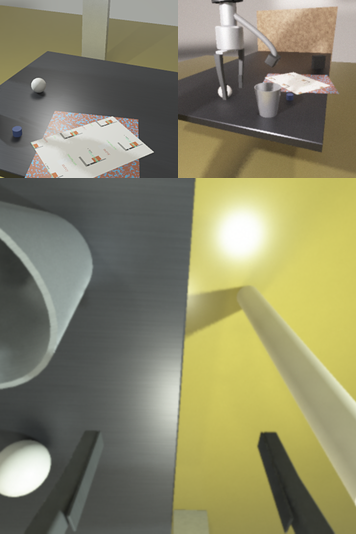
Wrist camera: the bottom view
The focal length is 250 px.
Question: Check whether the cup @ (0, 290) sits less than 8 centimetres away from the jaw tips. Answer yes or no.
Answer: No

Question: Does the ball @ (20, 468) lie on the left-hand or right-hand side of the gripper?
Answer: left

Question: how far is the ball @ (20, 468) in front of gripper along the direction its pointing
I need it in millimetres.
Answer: 67

